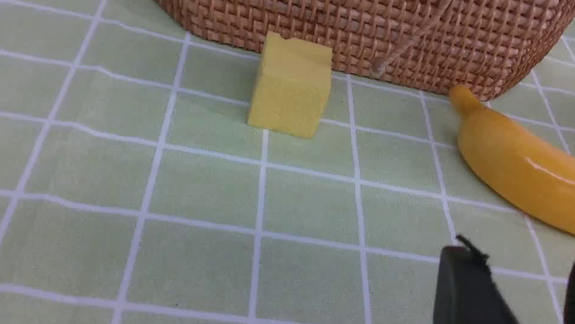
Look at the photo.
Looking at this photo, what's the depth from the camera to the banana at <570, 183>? 26.4 cm
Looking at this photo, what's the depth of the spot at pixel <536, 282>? 26.5 cm
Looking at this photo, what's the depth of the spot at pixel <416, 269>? 25.0 cm
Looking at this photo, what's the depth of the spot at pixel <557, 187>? 26.6 cm
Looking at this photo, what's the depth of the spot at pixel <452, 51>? 30.1 cm
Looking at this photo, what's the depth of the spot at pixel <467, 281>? 9.7 cm
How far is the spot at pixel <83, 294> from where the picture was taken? 19.9 cm
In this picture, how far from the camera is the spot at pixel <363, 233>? 25.5 cm
